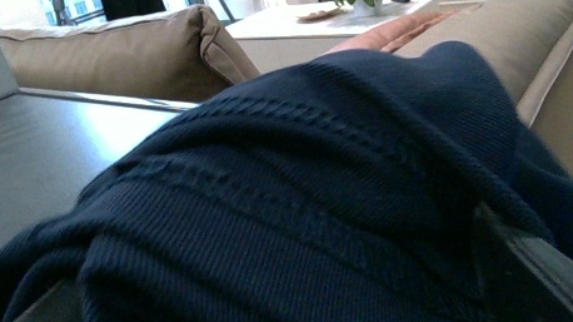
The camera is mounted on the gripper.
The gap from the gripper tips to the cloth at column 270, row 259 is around 2.8 centimetres.
